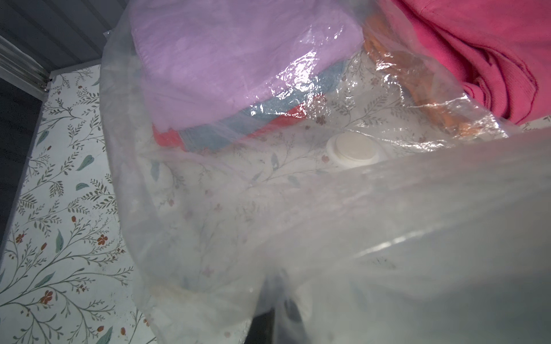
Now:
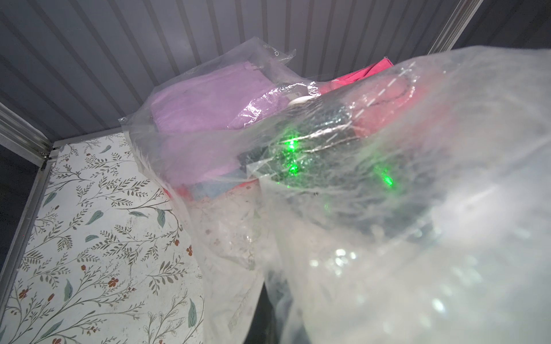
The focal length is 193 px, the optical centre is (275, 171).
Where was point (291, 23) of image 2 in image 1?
out of view
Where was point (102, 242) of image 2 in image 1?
[92, 192]
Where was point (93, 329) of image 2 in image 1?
[82, 288]
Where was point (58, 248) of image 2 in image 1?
[50, 194]
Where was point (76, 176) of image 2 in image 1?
[68, 112]
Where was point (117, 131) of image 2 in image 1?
[112, 59]
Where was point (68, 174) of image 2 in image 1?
[59, 110]
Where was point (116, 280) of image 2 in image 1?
[105, 238]
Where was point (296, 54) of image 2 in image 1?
out of view
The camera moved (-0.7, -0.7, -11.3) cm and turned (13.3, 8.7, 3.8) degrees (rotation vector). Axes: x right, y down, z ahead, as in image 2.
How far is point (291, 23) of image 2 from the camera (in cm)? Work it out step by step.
In image 1: out of view, so can't triangulate
Depth by eye: about 46.2 cm
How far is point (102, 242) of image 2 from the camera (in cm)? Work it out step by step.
In image 1: (92, 192)
Lens distortion: small
With the camera's turn undone = (92, 192) rotated by (-13.3, -8.7, -3.8) degrees = (13, 265)
Disparity in x = 13 - 102 = -89 px
Pixels from centre = 13 - 275 = -262 px
Depth = (focal length * move right - pixels from centre * move ahead) / disparity = (193 * (-0.7) - (-262) * (-11.3)) / (-89) = (-135.1 - 2960.6) / (-89) = -3095.7 / (-89) = 34.8 cm
